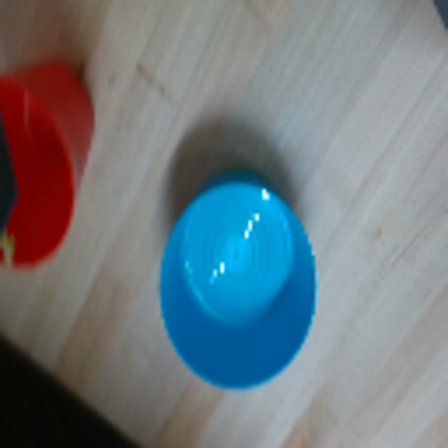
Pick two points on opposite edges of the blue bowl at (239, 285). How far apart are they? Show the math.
Real span ≈ 11.9 cm
Opposite edges: (162, 280), (313, 280)
Span in pixels = 313 − 162 = 151 px
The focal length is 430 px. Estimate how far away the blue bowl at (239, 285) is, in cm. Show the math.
Depth = focal length × real span / span in pixels = 430 × 11.9 / 151 = 33.9 cm
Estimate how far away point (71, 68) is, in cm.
34.6
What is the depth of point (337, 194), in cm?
34.8
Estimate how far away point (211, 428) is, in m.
0.420
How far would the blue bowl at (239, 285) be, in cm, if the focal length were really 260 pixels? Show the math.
Depth = focal length × real span / span in pixels = 260 × 11.9 / 151 = 20.5 cm
